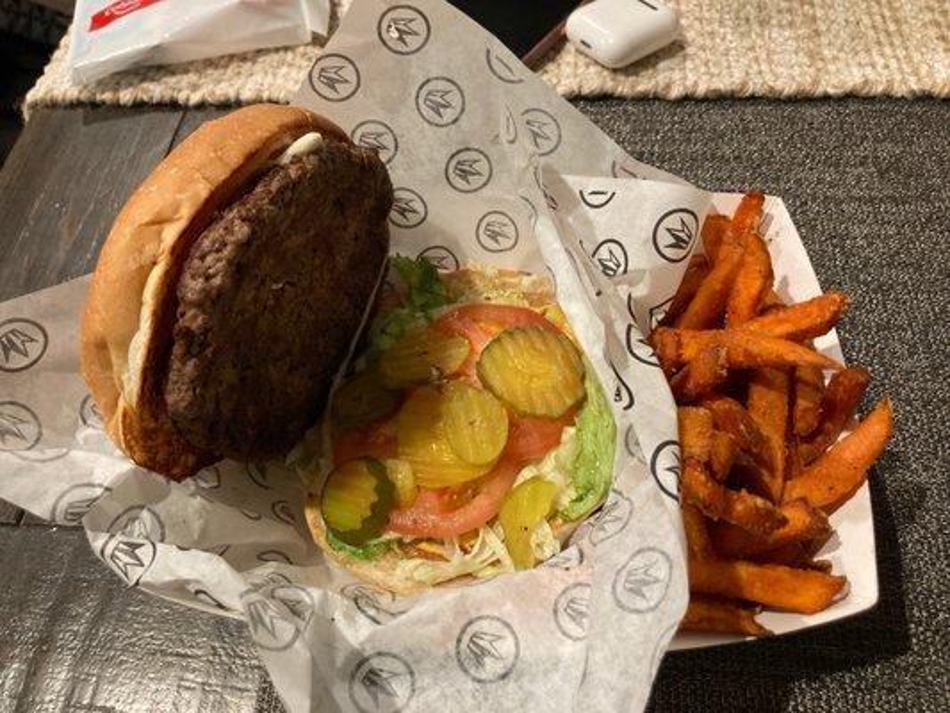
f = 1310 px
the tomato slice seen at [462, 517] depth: 18 inches.
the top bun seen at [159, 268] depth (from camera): 16 inches.
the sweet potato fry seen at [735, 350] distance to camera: 17 inches.
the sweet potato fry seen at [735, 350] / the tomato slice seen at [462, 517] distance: 4 inches.
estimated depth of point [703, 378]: 17 inches.
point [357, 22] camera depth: 19 inches.
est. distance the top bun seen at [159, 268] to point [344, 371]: 4 inches.
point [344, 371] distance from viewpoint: 19 inches.
